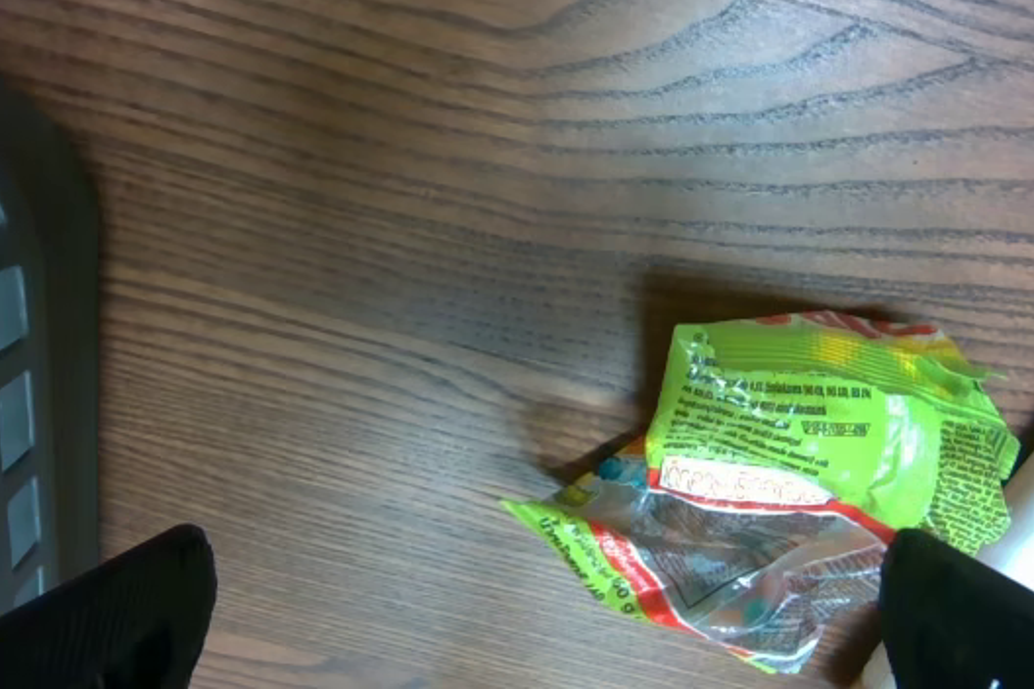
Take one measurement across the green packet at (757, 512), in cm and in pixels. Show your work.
True size ~ 12.6 cm
Opposite edges: (648, 622), (939, 331)
Apparent size = sqrt((939 - 648)**2 + (622 - 331)**2) = 412 px
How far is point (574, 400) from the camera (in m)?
0.221
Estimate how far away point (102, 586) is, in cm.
7.3
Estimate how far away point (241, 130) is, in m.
0.192
